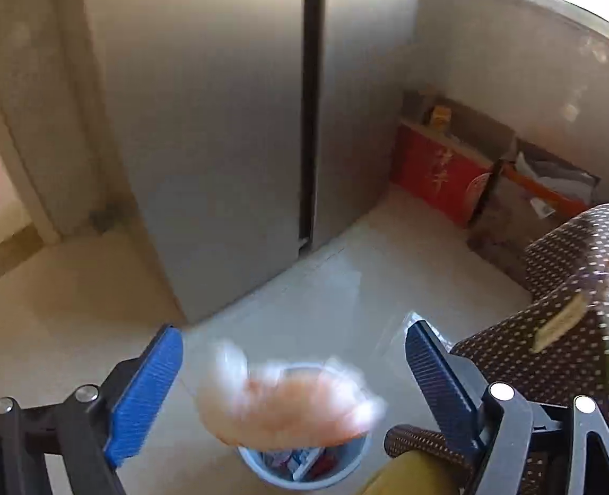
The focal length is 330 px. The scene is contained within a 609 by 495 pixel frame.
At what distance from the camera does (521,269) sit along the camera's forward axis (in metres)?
1.032

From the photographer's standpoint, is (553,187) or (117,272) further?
(117,272)

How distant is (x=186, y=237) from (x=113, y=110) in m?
0.344

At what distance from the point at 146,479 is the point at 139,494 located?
5.1 centimetres

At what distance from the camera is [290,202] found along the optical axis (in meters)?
0.893

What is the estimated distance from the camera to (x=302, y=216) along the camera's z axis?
101.8cm

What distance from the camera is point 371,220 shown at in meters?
1.270

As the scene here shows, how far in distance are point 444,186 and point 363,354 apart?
759 millimetres

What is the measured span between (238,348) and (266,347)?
79mm

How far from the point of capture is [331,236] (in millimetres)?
1161

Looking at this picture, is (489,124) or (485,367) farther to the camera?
(489,124)

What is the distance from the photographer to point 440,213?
131.9 centimetres

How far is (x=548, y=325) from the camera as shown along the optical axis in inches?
9.02

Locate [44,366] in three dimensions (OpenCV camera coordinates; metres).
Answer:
(-0.844, 0.397, 0.767)

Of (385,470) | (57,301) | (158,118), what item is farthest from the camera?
(57,301)

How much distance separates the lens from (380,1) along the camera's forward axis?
2.122 ft

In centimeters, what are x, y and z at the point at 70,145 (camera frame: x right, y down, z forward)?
(-88.4, -38.1, 96.9)

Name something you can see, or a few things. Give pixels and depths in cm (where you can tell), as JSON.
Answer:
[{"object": "crumpled pink-white plastic bag", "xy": [287, 411]}, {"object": "light blue trash bin", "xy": [258, 467], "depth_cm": 46.5}]
